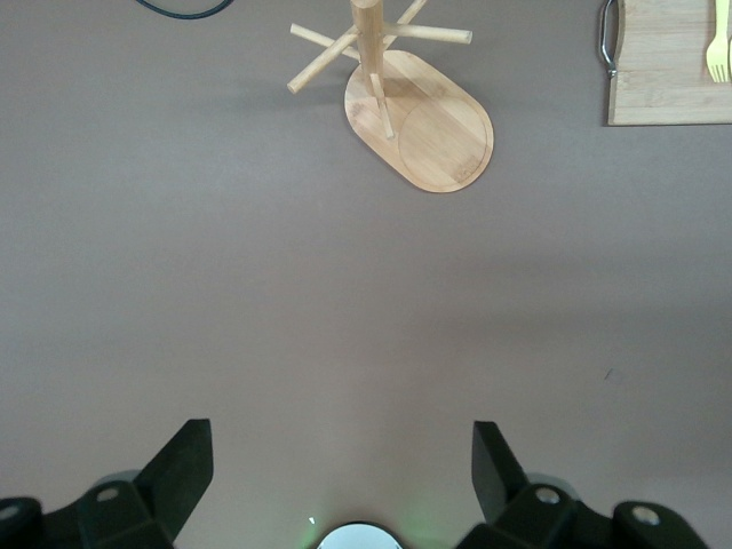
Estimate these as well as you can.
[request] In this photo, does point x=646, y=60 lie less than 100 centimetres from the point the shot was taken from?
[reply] yes
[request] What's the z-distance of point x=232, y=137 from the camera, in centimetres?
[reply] 61.6 centimetres
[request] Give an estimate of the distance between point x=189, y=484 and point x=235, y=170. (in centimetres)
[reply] 55.2 centimetres
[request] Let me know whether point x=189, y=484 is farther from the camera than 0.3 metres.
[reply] no
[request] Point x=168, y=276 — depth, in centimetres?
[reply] 65.1 centimetres
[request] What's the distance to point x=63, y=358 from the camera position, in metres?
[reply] 0.678 metres
